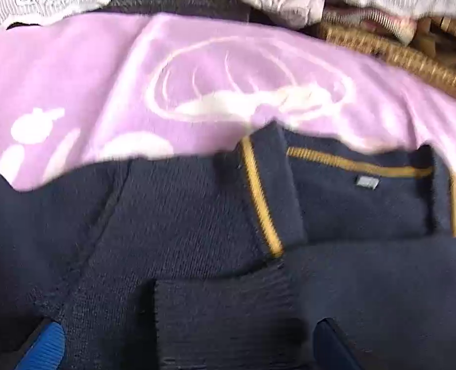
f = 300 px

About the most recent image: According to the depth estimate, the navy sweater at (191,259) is 12.6cm from the camera.
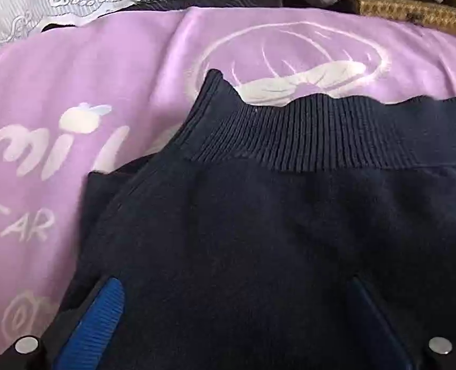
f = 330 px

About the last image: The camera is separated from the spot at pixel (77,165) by 19.9cm.
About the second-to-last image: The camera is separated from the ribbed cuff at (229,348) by 10.1cm.
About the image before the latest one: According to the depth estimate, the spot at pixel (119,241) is 12.6cm from the camera.
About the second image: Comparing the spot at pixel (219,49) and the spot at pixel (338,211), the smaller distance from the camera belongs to the spot at pixel (338,211).
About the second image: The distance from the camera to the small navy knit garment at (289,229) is 13.2cm.
